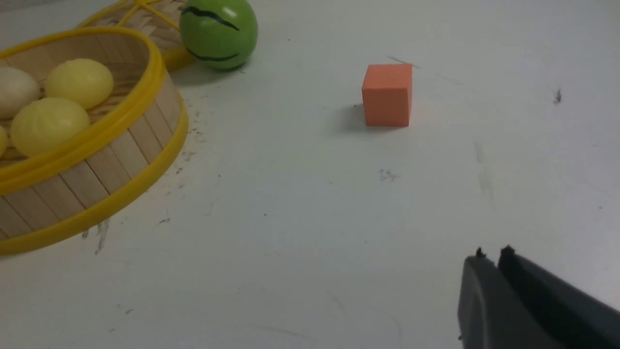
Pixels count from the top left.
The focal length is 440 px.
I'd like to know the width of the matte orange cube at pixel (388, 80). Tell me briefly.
Around 36 mm, I'd say.
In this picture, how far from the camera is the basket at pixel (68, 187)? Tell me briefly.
Depth: 297 mm.
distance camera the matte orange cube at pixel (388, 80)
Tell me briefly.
327 mm.
